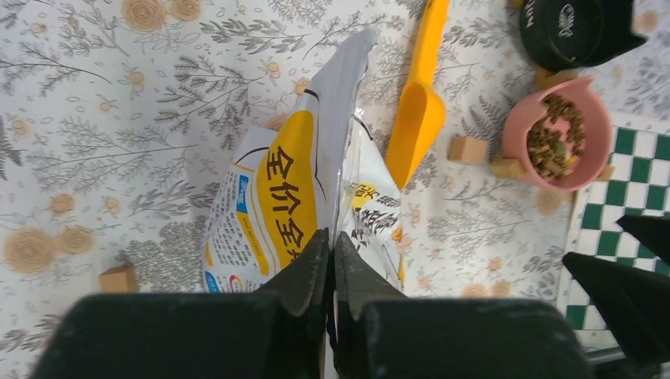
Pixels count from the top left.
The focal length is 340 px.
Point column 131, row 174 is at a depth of 35.1 cm.
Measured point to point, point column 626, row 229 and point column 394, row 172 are 21.7 cm apart.
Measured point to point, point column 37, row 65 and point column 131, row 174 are 13.1 cm apart.
